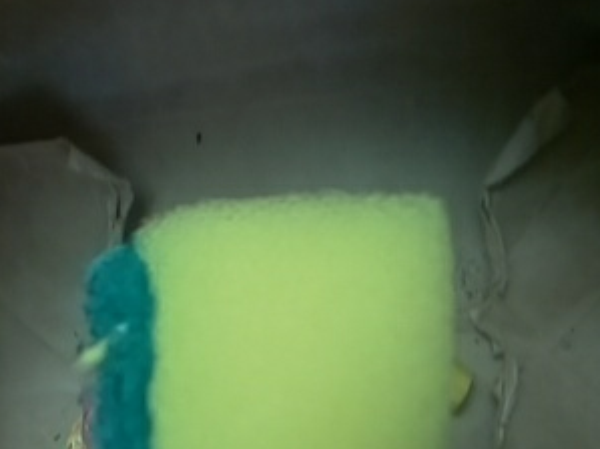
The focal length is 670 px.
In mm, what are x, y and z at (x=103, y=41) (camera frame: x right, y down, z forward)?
(-54, -51, 185)

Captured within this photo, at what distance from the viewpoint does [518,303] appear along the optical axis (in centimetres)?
18.9

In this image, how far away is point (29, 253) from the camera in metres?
0.19

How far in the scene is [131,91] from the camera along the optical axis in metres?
0.20

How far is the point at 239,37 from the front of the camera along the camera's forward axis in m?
0.19

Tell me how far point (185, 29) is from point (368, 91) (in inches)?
2.13

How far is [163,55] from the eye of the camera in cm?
19.1

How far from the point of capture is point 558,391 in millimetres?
186

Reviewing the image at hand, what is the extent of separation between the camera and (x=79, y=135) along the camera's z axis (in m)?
0.20

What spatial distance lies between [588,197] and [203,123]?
109mm

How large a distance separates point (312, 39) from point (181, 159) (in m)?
0.05

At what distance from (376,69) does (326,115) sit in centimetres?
1.9

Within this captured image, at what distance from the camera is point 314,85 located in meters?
0.20

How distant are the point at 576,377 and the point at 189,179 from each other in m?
0.12

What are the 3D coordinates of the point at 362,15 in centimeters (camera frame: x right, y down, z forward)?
(1.7, -5.6, 19.0)

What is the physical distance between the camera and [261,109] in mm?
199

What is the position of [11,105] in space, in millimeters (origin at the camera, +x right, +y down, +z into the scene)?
(-87, -37, 196)

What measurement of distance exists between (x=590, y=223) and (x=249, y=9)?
108mm
